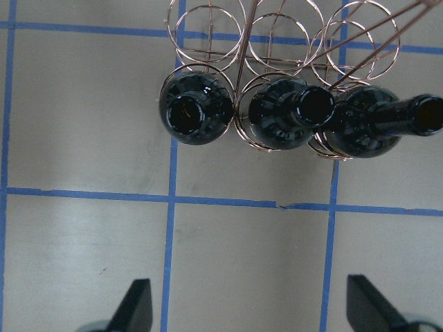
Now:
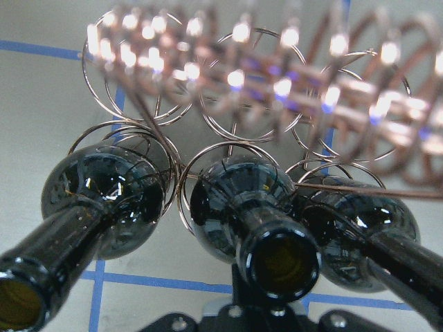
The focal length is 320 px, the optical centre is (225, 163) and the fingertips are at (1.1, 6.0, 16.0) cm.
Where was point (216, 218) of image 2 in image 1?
[269, 114]
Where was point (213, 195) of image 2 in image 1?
[264, 104]
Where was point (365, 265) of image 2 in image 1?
[370, 131]
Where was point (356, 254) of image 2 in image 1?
[362, 125]
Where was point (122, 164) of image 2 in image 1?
[206, 79]
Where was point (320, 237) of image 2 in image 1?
[340, 124]
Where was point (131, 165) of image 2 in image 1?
[212, 80]
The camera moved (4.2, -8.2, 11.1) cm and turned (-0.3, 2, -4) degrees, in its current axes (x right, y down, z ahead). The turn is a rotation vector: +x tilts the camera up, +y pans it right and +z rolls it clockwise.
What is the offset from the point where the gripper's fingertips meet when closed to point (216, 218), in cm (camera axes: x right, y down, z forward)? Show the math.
Same point in image 1: (269, 114)
Lens distortion: small
With the camera's turn undone = (269, 114) rotated by (0.3, -2, 4) degrees = (261, 115)
Parallax in y = 115 − 218 = -103 px
Pixels from centre = 115 − 163 = -48 px
Depth = (focal length × move down − pixels from centre × move ahead) / parallax = (320 × (-8.2) − (-48) × 11.1) / (-103) = (-2624 − (-532.8)) / (-103) = -2091.2 / (-103) = 20.3 cm
Right of the camera = (x − centre x) × depth / focal length = (216 − 225) × 20.3 / 320 = -0.6 cm
Down from the camera = (y − centre y) × depth / focal length = (218 − 163) × 20.3 / 320 = 3.5 cm
From the fingertips = (right, down, depth) − fingertips = (-0.6, 3.5, 20.3) − (1.1, 6.0, 16.0) = (-1.7, -2.5, 4.3) cm
Would the fingertips close on that exact spot? no
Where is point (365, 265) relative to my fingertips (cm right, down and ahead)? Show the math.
Same point in image 1: (370, 131)
Lens distortion: small
With the camera's turn undone = (370, 131) rotated by (0.3, -2, 4) degrees = (359, 139)
Parallax in y = 139 − 265 = -126 px
Pixels from centre = 139 − 163 = -24 px
Depth = (focal length × move down − pixels from centre × move ahead) / parallax = (320 × (-8.2) − (-24) × 11.1) / (-126) = (-2624 − (-266.4)) / (-126) = -2357.6 / (-126) = 18.7 cm
Right of the camera = (x − centre x) × depth / focal length = (365 − 225) × 18.7 / 320 = 8.2 cm
Down from the camera = (y − centre y) × depth / focal length = (265 − 163) × 18.7 / 320 = 6.0 cm
From the fingertips = (right, down, depth) − fingertips = (8.2, 6.0, 18.7) − (1.1, 6.0, 16.0) = (7.1, 0.0, 2.7) cm
Would the fingertips close on that exact spot? no
